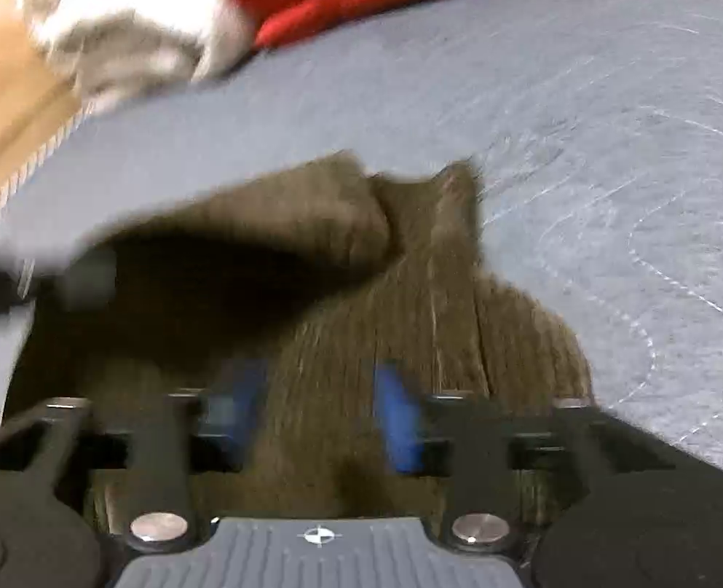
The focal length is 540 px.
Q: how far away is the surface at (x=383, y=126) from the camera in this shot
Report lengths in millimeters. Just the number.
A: 483
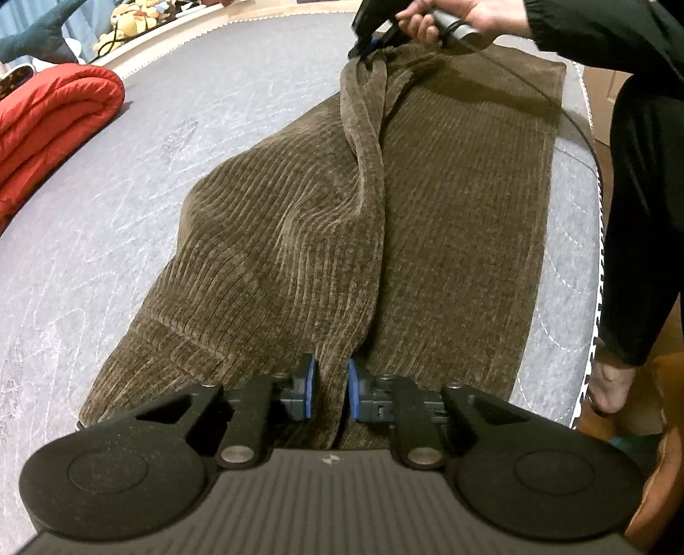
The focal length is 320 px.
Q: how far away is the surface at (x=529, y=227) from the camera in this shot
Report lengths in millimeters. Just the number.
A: 230
